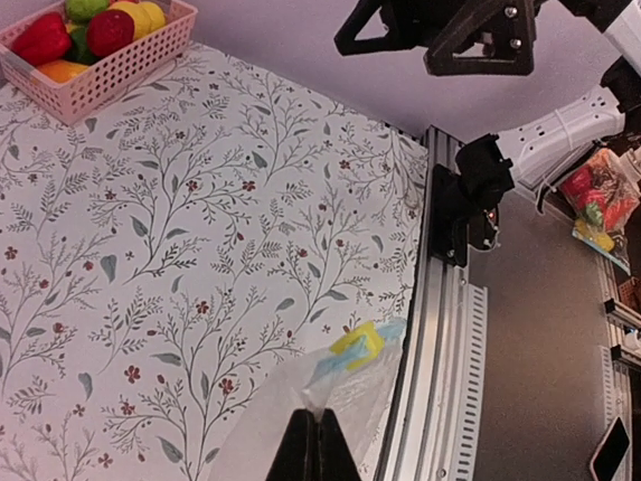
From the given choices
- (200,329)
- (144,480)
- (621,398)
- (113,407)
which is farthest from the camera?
(621,398)

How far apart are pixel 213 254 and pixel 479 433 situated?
40.7 centimetres

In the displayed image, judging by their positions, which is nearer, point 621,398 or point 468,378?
point 468,378

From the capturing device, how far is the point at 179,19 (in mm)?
505

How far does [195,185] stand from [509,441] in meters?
0.547

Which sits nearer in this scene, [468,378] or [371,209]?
[468,378]

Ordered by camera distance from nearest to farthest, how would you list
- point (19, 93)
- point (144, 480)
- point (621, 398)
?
point (144, 480) < point (19, 93) < point (621, 398)

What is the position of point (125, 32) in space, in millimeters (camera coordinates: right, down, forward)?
(-266, -283, 422)

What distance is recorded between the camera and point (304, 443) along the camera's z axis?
2.99 inches

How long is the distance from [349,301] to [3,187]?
1.525ft

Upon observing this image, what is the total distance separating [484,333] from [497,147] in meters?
0.267

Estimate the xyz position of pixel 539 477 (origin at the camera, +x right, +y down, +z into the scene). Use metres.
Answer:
(0.318, 0.343, 0.417)

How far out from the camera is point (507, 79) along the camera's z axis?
0.612 m

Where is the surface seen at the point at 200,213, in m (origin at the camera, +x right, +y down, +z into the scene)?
(-0.146, -0.033, 0.449)

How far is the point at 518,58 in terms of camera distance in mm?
195

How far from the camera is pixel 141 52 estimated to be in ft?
1.562

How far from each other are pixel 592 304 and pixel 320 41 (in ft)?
2.473

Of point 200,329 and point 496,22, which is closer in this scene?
point 496,22

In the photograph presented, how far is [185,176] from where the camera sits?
0.467 meters

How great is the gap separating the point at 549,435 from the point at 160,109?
30.21 inches

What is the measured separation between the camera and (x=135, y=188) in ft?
1.418

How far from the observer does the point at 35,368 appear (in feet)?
0.957

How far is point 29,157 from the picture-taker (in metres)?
0.392
